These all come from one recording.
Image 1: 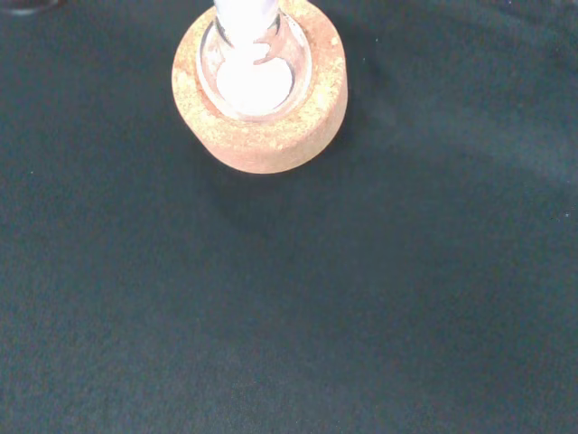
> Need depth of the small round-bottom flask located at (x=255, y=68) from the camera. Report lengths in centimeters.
In camera coordinates, the small round-bottom flask located at (x=255, y=68) has a depth of 22.9 cm.
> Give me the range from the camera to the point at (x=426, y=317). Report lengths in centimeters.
Measured from the camera, the point at (x=426, y=317) is 24.1 cm away.
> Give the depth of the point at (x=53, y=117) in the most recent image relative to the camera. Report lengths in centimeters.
The range from the camera to the point at (x=53, y=117) in the most recent image is 28.7 cm.
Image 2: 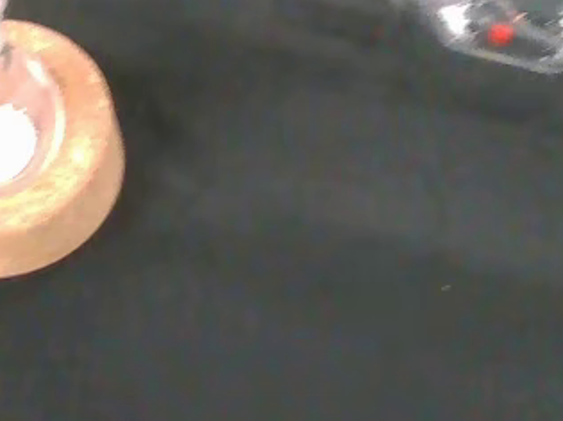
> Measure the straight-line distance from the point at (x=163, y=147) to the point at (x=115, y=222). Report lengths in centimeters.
From the point at (x=163, y=147) to the point at (x=115, y=222) it is 3.1 cm.
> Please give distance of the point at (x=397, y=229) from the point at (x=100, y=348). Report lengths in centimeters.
The point at (x=100, y=348) lies at a distance from the point at (x=397, y=229) of about 10.0 cm.
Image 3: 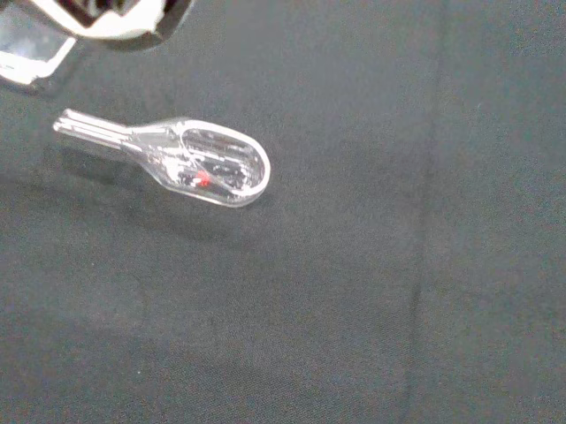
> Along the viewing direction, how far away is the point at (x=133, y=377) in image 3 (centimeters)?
The camera is separated from the point at (x=133, y=377) in image 3 by 22.4 cm.
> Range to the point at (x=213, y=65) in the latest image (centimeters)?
Judging by eye, the point at (x=213, y=65) in the latest image is 31.7 cm from the camera.
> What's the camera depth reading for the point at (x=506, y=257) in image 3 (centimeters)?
Relative to the camera, the point at (x=506, y=257) in image 3 sits at a depth of 28.5 cm.
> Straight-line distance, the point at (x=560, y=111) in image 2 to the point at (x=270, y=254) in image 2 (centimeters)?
Measured point to point, the point at (x=560, y=111) in image 2 and the point at (x=270, y=254) in image 2 are 11.0 cm apart.
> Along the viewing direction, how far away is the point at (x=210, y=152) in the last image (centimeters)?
The camera sees the point at (x=210, y=152) in the last image at a depth of 27.3 cm.
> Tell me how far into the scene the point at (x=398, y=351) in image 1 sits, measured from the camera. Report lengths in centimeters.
The z-distance from the camera to the point at (x=398, y=351) in image 1 is 23.9 cm.
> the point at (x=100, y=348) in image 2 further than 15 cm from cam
yes
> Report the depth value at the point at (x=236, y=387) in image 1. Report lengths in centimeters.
In camera coordinates, the point at (x=236, y=387) in image 1 has a depth of 24.5 cm.
